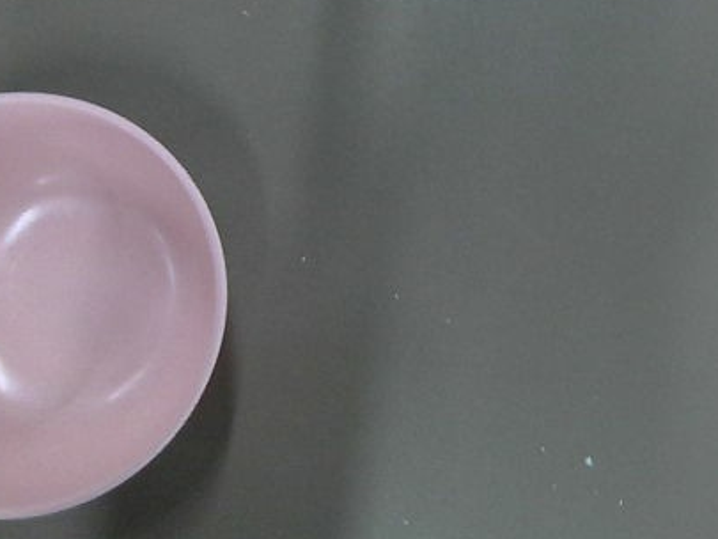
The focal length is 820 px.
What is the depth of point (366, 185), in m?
0.328
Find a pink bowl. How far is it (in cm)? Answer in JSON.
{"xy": [59, 275], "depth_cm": 31.8}
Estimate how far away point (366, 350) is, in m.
0.321
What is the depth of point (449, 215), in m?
0.328
